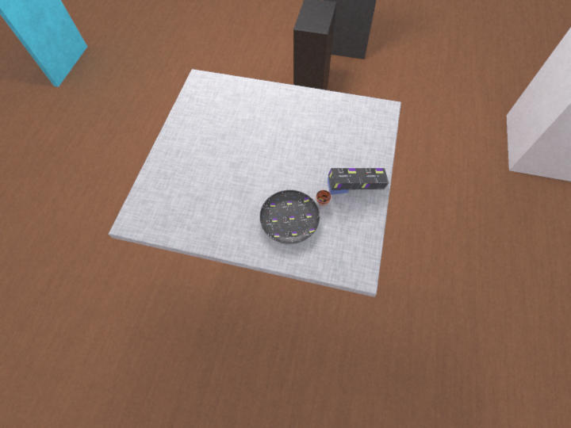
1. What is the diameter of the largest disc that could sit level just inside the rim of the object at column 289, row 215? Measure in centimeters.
~17.6 centimeters.
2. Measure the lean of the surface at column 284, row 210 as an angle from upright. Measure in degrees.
~90 deg.
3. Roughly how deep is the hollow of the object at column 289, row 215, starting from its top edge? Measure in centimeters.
~2.0 centimeters.
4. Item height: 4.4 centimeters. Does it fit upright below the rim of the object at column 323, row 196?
No.
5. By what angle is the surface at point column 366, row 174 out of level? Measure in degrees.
~11 deg.
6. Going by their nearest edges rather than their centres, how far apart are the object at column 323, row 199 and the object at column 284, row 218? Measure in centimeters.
~0.7 centimeters.
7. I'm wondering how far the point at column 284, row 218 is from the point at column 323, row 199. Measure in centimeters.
~13.9 centimeters.
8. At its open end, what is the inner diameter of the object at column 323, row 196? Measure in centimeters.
~4.3 centimeters.
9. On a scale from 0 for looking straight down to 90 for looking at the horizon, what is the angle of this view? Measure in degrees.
~28 deg.
